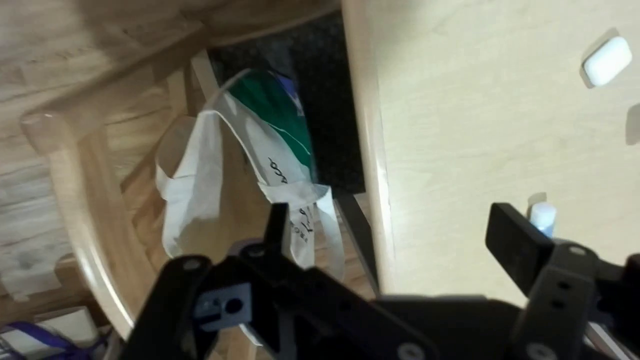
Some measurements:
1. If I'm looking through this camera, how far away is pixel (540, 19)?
42.5 cm
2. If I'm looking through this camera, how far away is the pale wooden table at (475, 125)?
46.8 cm
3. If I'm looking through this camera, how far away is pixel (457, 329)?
8.7 cm
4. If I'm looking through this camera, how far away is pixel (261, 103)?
54.6 cm
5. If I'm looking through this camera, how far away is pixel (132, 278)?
37.7 cm
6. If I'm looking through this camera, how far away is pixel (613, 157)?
54.1 cm
